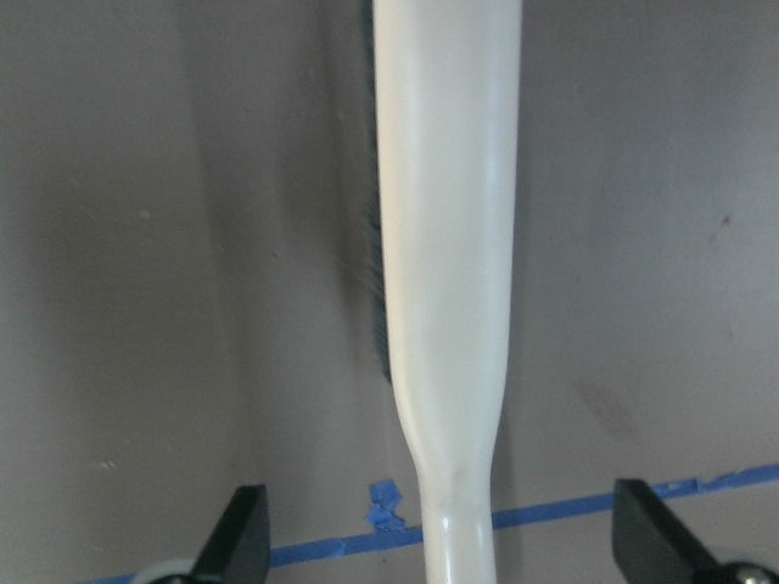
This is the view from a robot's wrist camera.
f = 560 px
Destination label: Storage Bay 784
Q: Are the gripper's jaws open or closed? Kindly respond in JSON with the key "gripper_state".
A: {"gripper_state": "open"}
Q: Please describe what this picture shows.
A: The picture shows a long, smooth, off-white object that narrows towards the bottom of the view, above a grey surface crossed by a thin blue line.
Q: Hey, is the point seen at (444, 243) within 0.1 meters of your fingertips right now? Answer yes or no.
A: Yes
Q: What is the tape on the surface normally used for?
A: It is normally used for marking or masking areas on a surface.
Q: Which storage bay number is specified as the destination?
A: The specified destination is storage bay 784.
